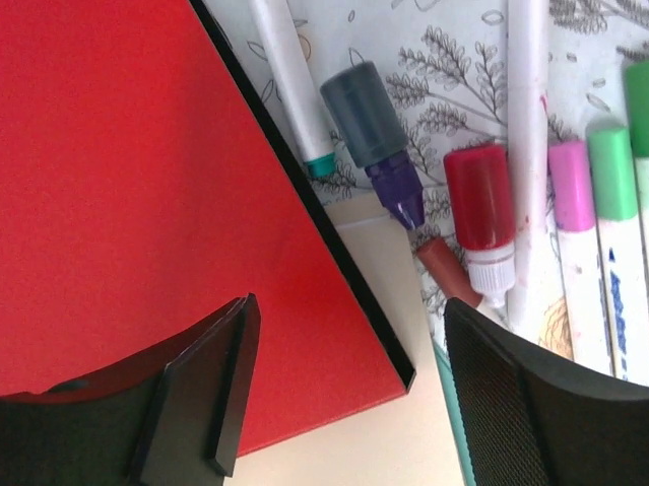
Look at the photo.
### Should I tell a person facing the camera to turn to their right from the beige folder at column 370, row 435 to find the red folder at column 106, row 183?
Yes.

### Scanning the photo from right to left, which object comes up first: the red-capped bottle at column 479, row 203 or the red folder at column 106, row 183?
The red-capped bottle.

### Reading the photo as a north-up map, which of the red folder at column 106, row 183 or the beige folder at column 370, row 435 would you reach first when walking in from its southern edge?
The beige folder.

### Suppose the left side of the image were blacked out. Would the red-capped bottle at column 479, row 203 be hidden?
No.

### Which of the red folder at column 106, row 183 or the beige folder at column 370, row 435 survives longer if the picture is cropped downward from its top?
The beige folder.

